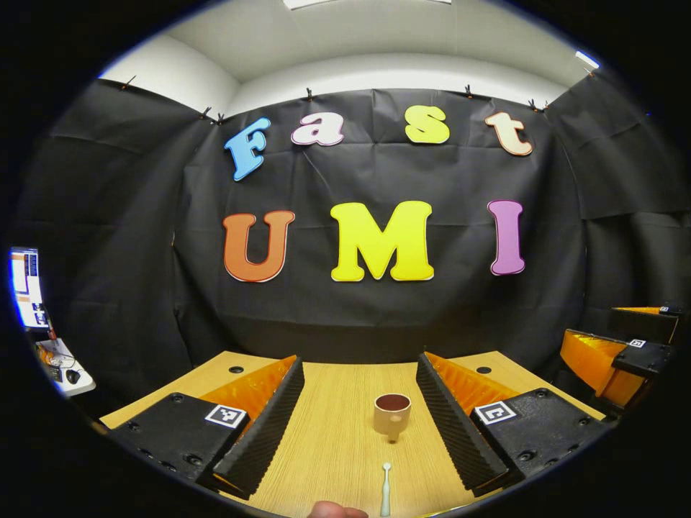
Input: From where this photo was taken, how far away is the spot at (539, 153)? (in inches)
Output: The depth is 23.6 inches.
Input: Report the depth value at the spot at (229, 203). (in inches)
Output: About 33.4 inches from the camera.
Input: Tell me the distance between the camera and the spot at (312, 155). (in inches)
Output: Roughly 31.2 inches from the viewpoint.
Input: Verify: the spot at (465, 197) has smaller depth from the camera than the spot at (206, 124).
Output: yes
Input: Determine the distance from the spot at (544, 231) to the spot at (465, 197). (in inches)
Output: My estimate is 13.7 inches.
